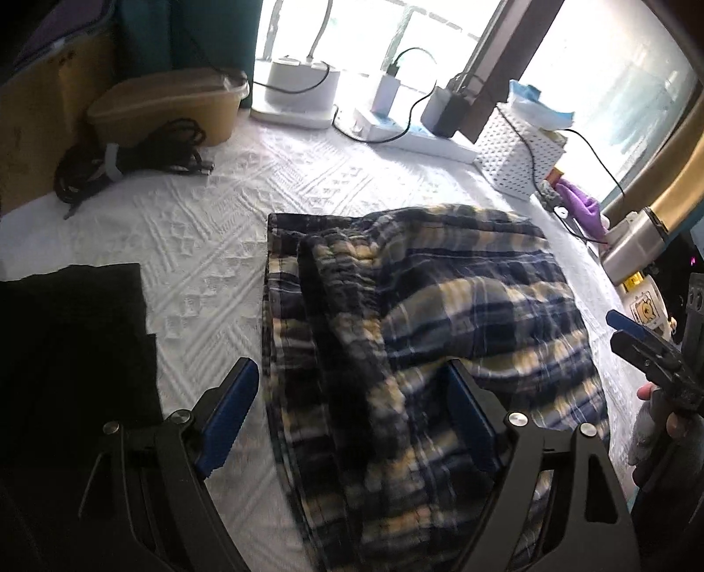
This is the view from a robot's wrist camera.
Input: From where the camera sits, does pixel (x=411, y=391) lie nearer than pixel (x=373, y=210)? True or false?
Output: true
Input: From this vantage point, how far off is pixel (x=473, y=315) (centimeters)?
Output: about 11 centimeters
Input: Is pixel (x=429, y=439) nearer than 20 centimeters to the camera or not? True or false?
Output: true
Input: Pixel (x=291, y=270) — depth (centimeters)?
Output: about 15 centimeters
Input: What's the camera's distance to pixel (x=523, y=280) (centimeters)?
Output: about 15 centimeters
